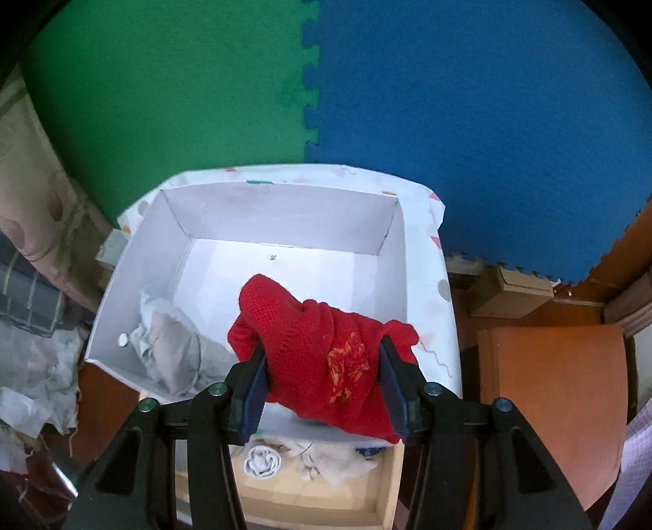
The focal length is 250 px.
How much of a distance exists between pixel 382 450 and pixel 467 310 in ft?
2.094

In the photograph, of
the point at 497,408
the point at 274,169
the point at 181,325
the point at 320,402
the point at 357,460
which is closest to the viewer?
the point at 497,408

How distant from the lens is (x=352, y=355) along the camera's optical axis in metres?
0.103

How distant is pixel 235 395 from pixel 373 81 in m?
0.363

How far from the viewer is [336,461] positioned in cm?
27.7

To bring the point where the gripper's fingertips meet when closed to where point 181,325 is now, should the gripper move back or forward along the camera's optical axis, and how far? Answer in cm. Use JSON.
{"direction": "forward", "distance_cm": 7.6}

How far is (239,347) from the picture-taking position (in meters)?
0.106

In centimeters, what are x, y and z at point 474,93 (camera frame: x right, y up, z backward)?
(21.0, 25.3, -23.2)

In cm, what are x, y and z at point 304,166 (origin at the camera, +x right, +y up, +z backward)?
(-3.4, 18.7, -40.1)

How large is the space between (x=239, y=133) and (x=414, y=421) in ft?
1.443

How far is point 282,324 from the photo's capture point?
0.100 metres

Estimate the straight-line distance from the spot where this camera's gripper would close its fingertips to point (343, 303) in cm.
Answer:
18.3

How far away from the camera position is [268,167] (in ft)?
1.336

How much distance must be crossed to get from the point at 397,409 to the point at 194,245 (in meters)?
0.349

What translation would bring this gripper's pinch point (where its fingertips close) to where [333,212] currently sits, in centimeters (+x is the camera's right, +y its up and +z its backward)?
(1.0, 10.9, -15.1)

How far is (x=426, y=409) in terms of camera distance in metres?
0.070

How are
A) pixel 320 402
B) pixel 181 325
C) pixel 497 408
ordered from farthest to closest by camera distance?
pixel 181 325 → pixel 320 402 → pixel 497 408

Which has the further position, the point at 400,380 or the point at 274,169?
the point at 274,169

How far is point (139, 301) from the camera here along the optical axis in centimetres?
23.7

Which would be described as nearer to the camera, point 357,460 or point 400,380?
point 400,380

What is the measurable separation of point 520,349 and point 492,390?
0.070 meters

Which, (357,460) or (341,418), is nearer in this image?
(341,418)

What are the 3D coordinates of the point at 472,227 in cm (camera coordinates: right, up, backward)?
(33.6, 10.9, -49.2)

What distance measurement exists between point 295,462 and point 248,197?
1.166 feet

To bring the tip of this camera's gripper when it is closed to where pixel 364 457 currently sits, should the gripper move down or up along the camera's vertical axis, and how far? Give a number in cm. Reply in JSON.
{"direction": "down", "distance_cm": 23.3}

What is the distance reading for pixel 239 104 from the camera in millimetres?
302

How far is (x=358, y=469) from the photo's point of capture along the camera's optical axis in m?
0.278
